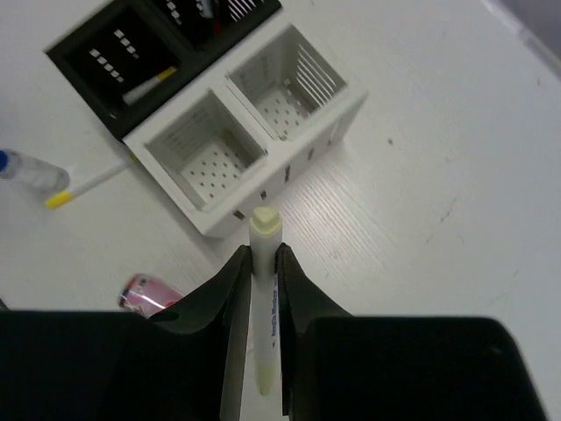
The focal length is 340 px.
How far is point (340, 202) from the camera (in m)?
0.415
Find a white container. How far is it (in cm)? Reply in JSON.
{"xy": [246, 127], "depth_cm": 29.1}
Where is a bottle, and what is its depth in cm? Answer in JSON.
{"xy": [22, 168], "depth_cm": 34.3}
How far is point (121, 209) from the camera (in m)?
0.416
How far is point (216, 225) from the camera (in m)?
0.298
